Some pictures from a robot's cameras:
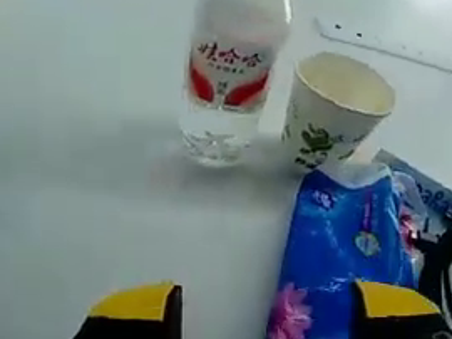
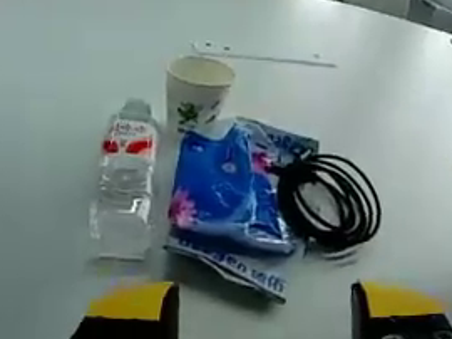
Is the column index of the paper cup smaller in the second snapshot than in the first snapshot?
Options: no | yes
yes
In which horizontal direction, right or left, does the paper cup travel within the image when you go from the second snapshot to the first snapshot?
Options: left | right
right
